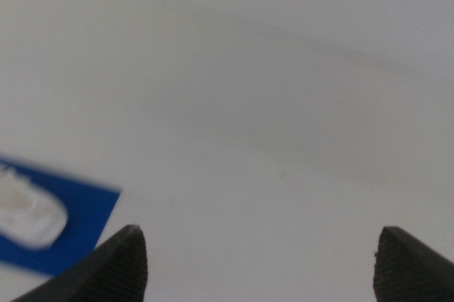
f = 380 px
Q: Is the shoe found on the right side of the jaws from the camera's view?
A: no
Q: Measured only along the gripper's pointing direction, how far away from the fingertips is the shoe?
A: 227 mm
